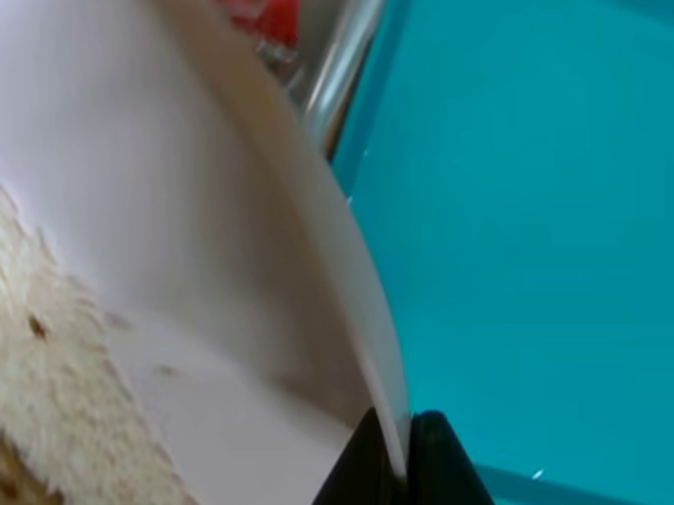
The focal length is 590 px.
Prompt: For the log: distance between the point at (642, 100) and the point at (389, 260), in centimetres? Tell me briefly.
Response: A string stretched from the point at (642, 100) to the point at (389, 260) would measure 16.6 cm.

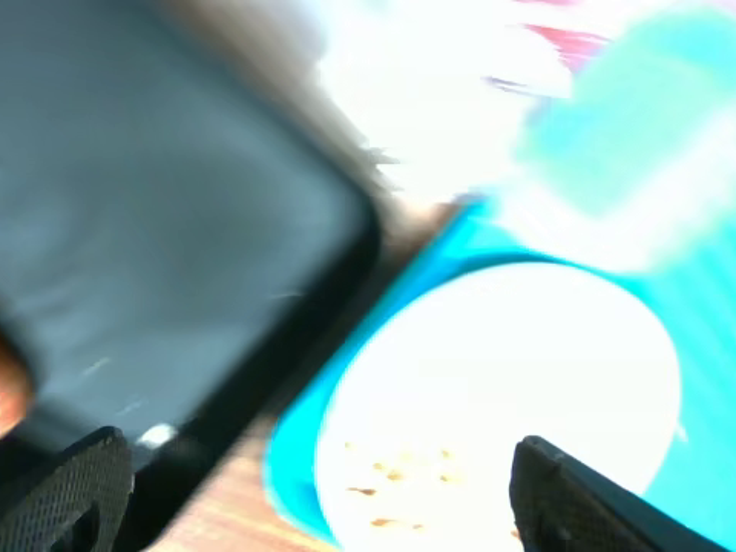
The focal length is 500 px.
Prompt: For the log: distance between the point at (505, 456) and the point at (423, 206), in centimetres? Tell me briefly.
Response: A string stretched from the point at (505, 456) to the point at (423, 206) would measure 14.5 cm.

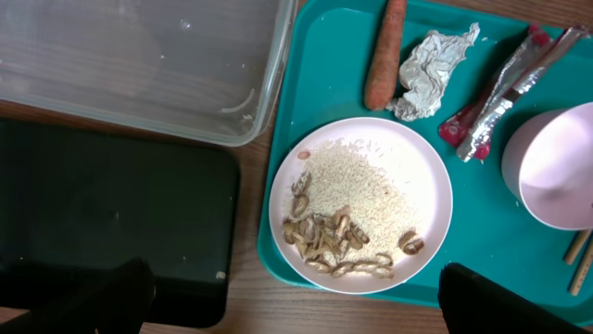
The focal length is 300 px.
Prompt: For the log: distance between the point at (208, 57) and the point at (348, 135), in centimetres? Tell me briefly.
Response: A string stretched from the point at (208, 57) to the point at (348, 135) would measure 15.8 cm.

